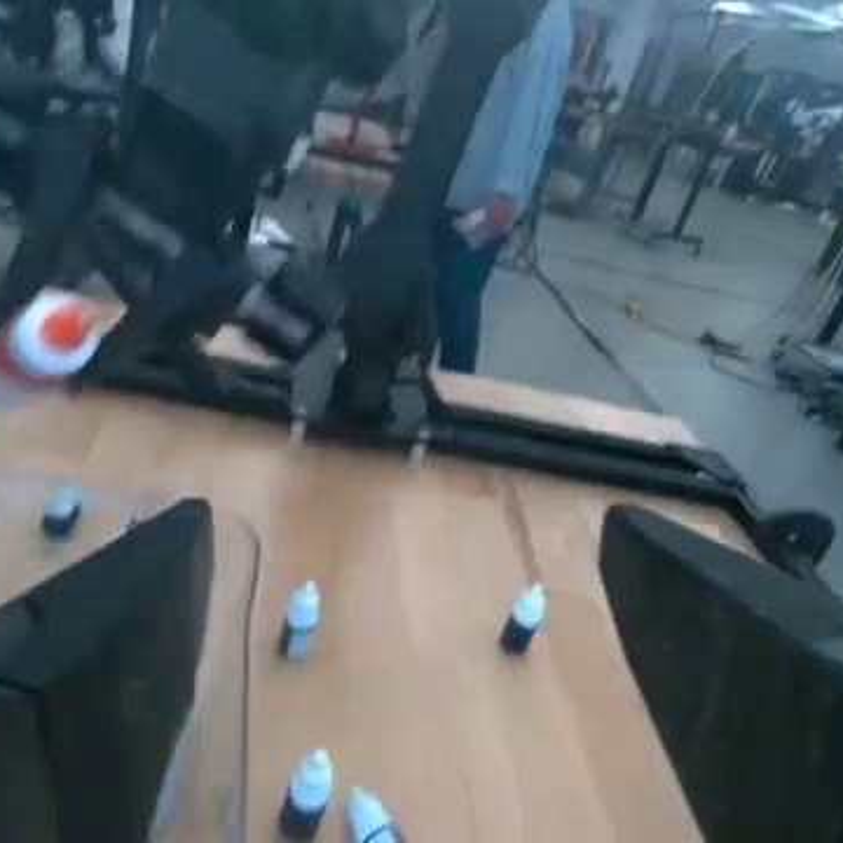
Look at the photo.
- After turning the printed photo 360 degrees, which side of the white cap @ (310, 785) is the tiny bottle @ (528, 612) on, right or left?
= right
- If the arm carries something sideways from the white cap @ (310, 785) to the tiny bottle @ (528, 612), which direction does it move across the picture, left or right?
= right
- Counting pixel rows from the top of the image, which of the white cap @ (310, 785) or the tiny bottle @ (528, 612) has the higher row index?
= the white cap
